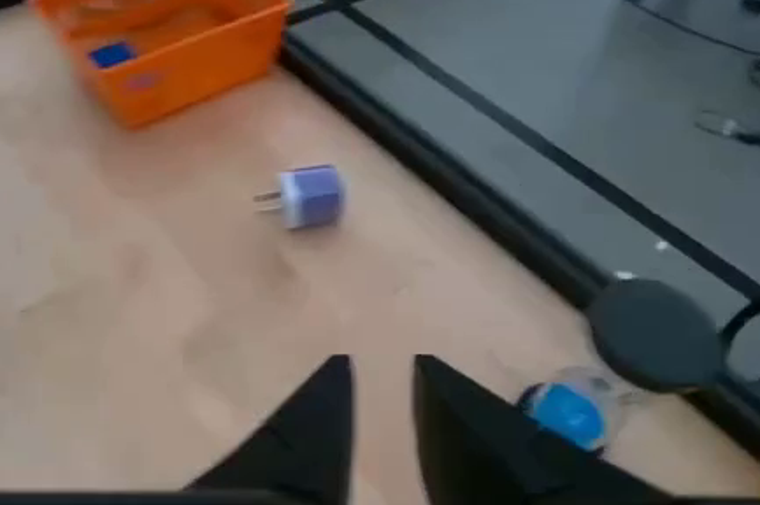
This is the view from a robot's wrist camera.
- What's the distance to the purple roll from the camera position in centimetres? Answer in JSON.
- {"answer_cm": 32.9}
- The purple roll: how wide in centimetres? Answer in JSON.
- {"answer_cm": 3.5}
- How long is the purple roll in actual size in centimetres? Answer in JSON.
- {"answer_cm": 5.5}
